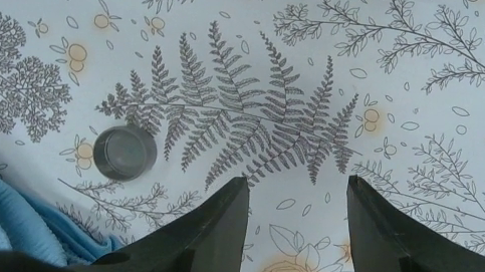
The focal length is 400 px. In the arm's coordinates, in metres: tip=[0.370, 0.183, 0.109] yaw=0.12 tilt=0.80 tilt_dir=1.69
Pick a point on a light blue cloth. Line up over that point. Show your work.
Light blue cloth: pixel (15, 223)
Going straight down, the gripper lands at: (299, 154)
Error right in the image ≈ -0.159 m
Error up in the image ≈ -0.036 m
Image right, in the arm's axes = (cos(yaw), sin(yaw)) = (cos(0.12), sin(0.12)) = (0.993, 0.120)
Image up, in the arm's axes = (-sin(yaw), cos(yaw)) = (-0.120, 0.993)
Move = error right × image right + error up × image up = -0.159 × (0.993, 0.120) + (-0.036) × (-0.120, 0.993) = (-0.154, -0.055) m
New position = tip + move = (0.370, 0.183) + (-0.154, -0.055) = (0.216, 0.128) m
Distance to move = √((-0.154)² + (-0.055)²) = 0.164 m
Lined up before moving (within 0.02 m)? 0.164 ≥ 0.02, so no
